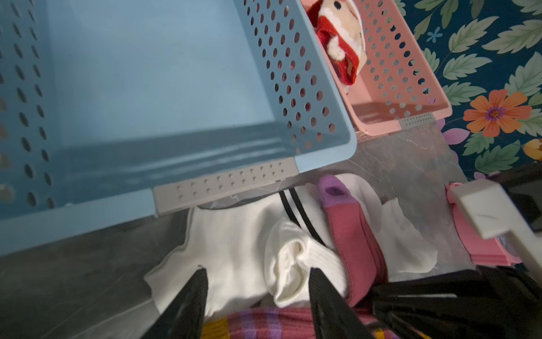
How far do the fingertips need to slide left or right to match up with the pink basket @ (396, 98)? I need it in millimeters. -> Right 213mm
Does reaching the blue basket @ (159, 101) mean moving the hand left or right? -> Left
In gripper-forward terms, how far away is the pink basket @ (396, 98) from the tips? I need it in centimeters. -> 25.4cm
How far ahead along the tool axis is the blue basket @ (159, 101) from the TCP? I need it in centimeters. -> 12.6cm
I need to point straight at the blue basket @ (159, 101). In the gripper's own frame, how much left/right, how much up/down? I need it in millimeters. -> Left 98mm, then up 61mm
